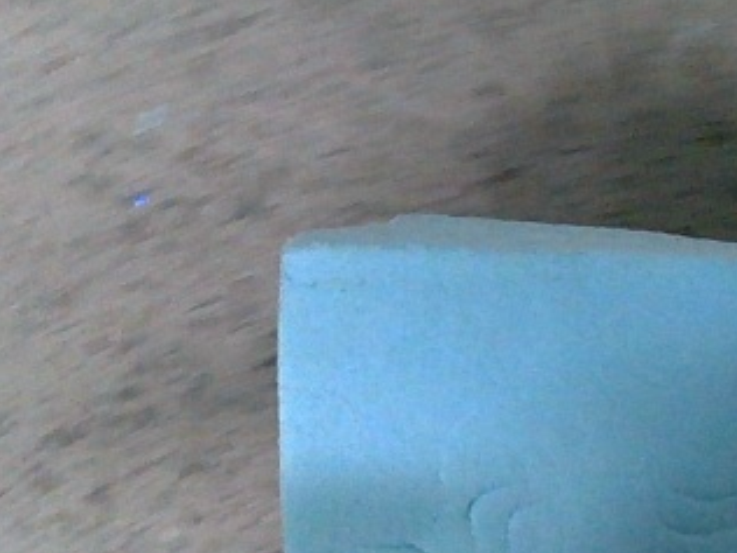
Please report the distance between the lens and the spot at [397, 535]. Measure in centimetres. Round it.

approximately 7 cm

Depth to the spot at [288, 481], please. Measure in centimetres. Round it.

approximately 7 cm

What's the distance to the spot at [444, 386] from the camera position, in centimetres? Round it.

approximately 6 cm

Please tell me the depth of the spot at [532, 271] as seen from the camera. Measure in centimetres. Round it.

approximately 6 cm

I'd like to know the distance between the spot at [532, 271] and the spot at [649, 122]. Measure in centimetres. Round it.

approximately 8 cm

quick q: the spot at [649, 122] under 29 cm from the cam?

yes

